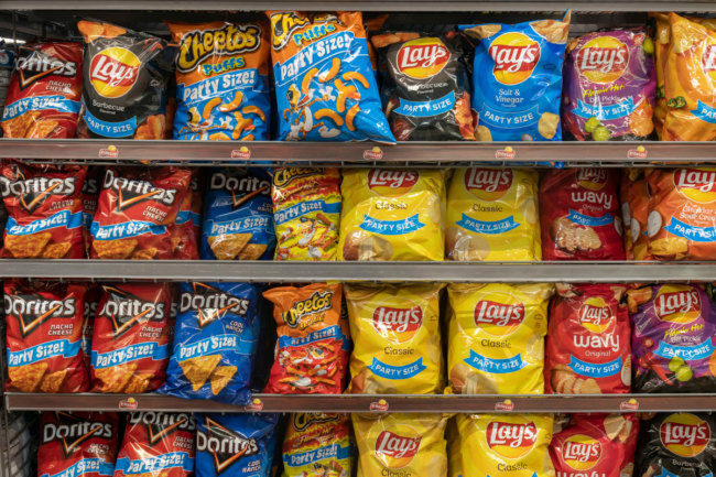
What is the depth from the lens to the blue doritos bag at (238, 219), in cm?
182.5
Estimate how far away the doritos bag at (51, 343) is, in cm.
168.4
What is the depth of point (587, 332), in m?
1.71
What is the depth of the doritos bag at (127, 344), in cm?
171.0
